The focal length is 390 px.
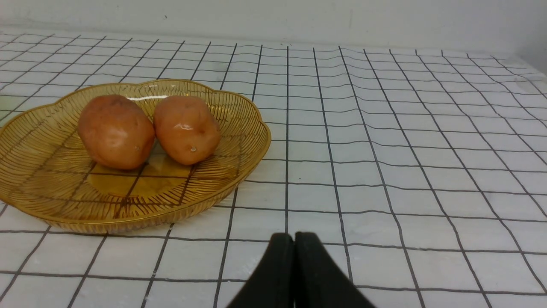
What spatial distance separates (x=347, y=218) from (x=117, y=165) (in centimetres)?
21.5

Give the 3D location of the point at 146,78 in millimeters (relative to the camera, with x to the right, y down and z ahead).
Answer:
(-201, -122, 580)

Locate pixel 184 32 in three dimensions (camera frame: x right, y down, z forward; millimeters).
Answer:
(-188, -249, 756)

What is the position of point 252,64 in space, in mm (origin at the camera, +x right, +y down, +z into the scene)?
(-50, -164, 658)

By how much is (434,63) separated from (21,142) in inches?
25.20

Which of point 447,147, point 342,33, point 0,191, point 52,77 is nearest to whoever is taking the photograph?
point 0,191

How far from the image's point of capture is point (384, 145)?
0.45 metres

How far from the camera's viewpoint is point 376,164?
0.42 metres

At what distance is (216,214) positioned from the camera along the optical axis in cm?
34.1

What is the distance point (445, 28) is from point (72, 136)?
0.66 metres

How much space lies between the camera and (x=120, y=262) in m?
0.29

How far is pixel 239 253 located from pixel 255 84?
33.5 centimetres

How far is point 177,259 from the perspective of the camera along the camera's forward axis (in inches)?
11.71

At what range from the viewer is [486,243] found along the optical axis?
1.078 feet

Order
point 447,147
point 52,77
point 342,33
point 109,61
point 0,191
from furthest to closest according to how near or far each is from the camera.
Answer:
point 342,33 > point 109,61 > point 52,77 > point 447,147 > point 0,191

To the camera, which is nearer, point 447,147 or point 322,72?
point 447,147

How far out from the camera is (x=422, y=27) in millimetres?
735

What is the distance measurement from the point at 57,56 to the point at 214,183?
441mm

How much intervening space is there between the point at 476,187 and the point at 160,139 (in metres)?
0.32

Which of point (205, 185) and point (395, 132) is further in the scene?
point (395, 132)

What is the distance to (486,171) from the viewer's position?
417 millimetres

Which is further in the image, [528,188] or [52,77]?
[52,77]

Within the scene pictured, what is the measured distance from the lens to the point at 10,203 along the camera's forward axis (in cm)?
29.9
